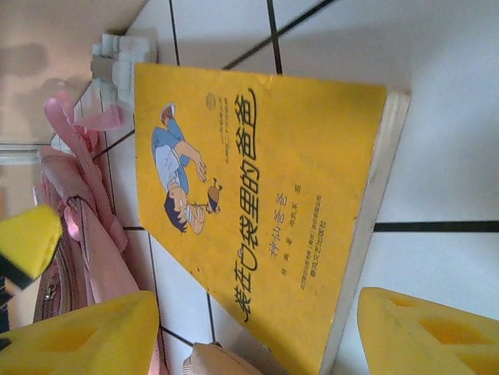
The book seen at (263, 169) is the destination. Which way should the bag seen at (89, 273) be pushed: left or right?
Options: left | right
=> right
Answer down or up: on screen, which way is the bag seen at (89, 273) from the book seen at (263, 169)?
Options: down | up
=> down
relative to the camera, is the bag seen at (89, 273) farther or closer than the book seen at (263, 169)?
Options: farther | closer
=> farther
